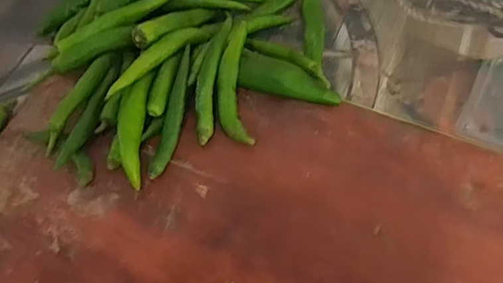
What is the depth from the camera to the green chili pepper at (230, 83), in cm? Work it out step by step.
Edge pixels: (241, 20), (250, 145)
Real span across the line of sight ≈ 12.1 cm
Apparent span = sqrt((250 - 241)^2 + (145 - 20)^2) = 125 px
Focal length ≈ 490 px
Distance from the camera = focal length * real span / apparent span = 490 * 12.1 / 125 = 47.4 cm
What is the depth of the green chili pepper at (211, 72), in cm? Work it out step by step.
Edge pixels: (227, 17), (204, 145)
Real span across the line of sight ≈ 12.8 cm
Apparent span = sqrt((227 - 204)^2 + (145 - 17)^2) = 130 px
Distance from the camera = focal length * real span / apparent span = 490 * 12.8 / 130 = 48.2 cm
